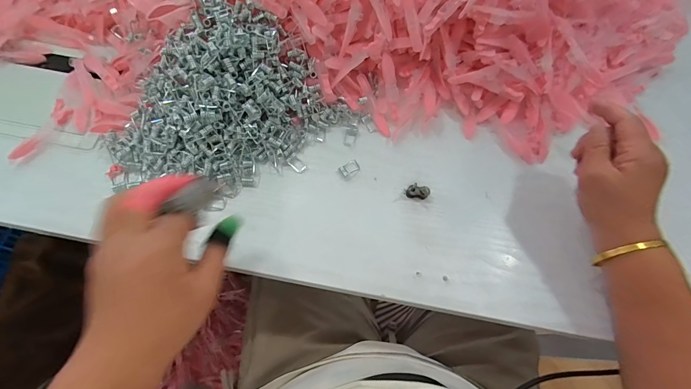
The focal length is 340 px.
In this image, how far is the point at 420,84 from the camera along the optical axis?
1.319 ft

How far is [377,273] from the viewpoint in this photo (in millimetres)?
330

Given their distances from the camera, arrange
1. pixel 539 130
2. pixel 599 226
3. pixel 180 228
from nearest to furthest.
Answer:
1. pixel 180 228
2. pixel 599 226
3. pixel 539 130

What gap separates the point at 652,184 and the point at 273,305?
422 mm

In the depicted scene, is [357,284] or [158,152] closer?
[357,284]

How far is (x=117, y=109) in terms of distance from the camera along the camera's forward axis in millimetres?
385

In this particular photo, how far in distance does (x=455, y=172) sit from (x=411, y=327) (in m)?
0.255

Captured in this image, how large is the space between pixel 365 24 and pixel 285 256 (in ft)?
0.883

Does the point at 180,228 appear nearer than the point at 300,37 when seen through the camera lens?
Yes

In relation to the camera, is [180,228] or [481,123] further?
[481,123]

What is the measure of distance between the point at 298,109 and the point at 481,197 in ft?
0.742

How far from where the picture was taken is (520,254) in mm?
348

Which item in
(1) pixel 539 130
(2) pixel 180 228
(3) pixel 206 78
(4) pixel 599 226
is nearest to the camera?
(2) pixel 180 228

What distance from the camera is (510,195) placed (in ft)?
1.229

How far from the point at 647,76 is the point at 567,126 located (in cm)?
15.5

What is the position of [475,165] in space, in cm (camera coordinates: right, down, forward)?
(14.8, -3.3, 38.6)

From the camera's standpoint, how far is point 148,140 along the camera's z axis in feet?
1.175

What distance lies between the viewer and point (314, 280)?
1.066 ft

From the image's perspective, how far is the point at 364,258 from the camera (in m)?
0.337

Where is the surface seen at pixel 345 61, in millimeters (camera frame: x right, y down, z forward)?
(0, -149, 378)

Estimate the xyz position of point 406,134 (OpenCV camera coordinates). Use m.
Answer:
(0.071, -0.070, 0.394)

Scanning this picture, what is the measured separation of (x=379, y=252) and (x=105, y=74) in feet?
1.223

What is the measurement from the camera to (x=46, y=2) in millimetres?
440
